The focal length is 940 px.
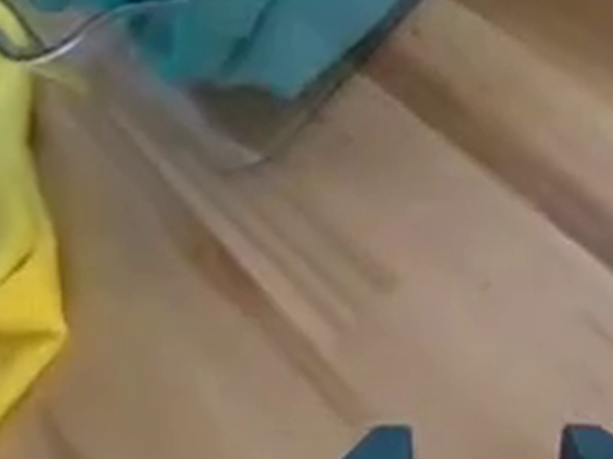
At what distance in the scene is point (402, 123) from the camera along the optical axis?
365 mm

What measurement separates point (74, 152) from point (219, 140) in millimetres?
89

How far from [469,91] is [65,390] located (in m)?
0.208

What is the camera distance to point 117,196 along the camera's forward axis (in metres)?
0.437

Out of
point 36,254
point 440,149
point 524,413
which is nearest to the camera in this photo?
point 524,413

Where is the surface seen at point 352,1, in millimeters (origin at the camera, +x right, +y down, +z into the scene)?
(19, -86, 367)

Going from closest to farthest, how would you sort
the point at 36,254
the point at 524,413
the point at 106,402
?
the point at 524,413, the point at 106,402, the point at 36,254

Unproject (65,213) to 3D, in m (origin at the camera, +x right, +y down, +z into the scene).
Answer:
(-0.110, -0.007, 0.452)

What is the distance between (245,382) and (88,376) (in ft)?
0.269

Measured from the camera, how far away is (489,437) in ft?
0.964

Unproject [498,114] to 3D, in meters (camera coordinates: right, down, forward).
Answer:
(0.070, -0.042, 0.342)

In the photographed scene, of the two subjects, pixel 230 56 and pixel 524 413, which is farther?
pixel 230 56

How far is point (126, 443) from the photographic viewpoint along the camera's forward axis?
37.5 cm

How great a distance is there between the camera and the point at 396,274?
0.338 meters

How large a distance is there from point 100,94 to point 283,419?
20.8 cm

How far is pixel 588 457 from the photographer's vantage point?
0.300 feet

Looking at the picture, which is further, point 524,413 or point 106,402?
point 106,402

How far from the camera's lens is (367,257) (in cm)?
34.8

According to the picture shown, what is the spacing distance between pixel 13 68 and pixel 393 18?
0.215 metres

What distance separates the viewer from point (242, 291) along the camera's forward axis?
1.226 ft

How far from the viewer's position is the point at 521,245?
1.034 ft

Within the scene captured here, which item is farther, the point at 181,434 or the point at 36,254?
the point at 36,254

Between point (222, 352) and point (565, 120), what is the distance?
155 mm
